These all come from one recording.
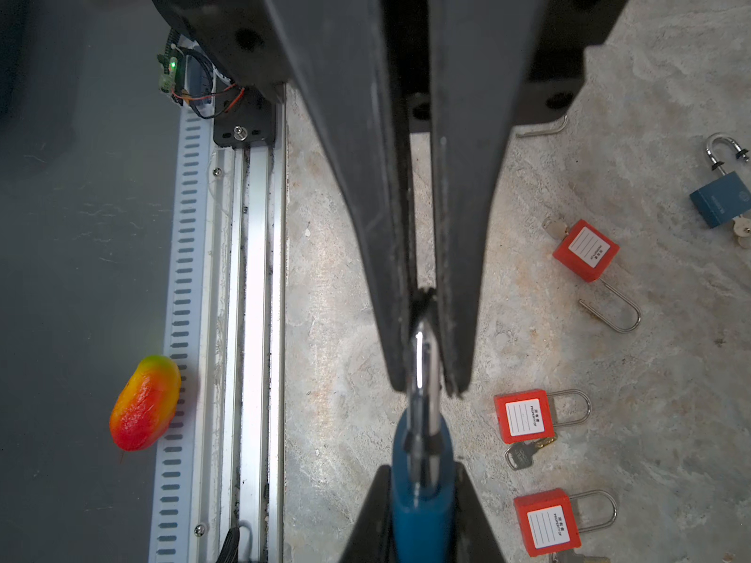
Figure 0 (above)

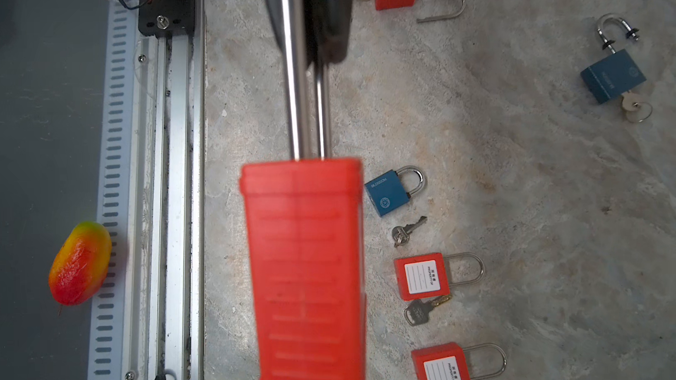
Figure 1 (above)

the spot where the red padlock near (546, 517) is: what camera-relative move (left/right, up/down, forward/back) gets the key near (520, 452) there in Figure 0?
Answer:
Right by 13 mm, down by 41 mm, back by 26 mm
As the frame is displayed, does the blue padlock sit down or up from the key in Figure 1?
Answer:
Up
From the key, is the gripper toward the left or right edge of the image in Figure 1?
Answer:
Left
